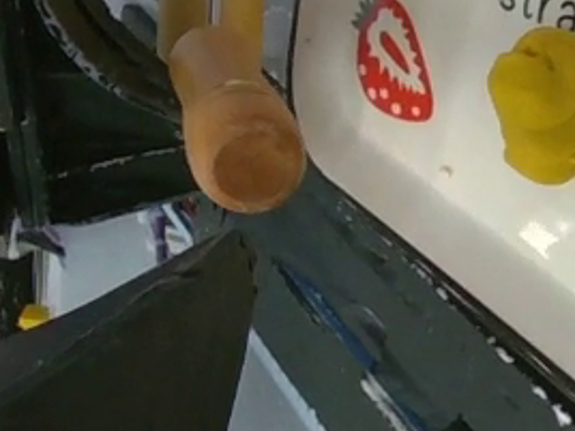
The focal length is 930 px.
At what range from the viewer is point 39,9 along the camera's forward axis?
0.975 feet

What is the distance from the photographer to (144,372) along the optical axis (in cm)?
11.6

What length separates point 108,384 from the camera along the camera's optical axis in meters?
0.107

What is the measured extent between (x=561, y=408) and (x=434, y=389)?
76 millimetres

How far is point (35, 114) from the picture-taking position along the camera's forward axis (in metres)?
0.322

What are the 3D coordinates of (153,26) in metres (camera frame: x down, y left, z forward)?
(-0.121, 0.081, 0.624)

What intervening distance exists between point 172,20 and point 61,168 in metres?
0.073

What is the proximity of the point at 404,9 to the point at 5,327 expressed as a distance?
0.777m

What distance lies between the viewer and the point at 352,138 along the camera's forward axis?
0.400 metres

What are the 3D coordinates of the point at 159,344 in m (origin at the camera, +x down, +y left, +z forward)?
(0.015, 0.014, 0.120)

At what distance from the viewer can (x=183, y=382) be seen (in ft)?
0.418

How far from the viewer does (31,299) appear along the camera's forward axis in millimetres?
1037

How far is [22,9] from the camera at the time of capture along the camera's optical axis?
0.981ft

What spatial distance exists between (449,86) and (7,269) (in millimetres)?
787

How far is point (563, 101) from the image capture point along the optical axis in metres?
0.242

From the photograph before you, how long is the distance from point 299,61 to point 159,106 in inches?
4.94

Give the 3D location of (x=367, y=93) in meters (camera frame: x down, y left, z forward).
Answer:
(-0.051, -0.034, 0.388)
